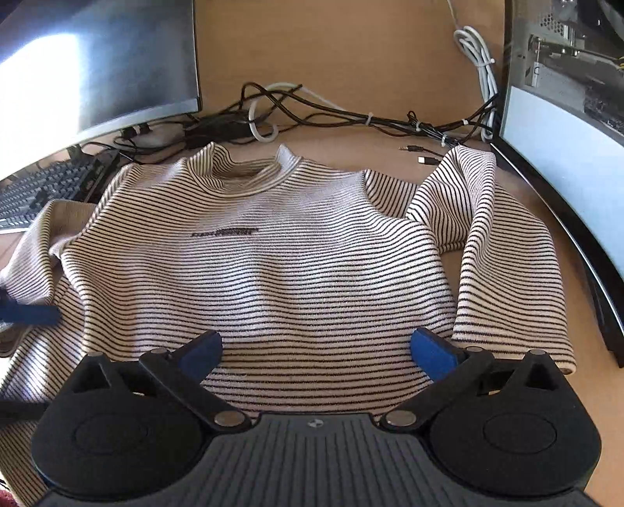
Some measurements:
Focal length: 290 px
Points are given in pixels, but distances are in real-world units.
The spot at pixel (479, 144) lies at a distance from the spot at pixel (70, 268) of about 51.6 centimeters.
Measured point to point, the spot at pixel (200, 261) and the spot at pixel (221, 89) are 37.6 centimeters apart.
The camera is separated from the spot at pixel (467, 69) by 33.6 centimeters.
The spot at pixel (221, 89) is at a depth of 40.6 centimeters.
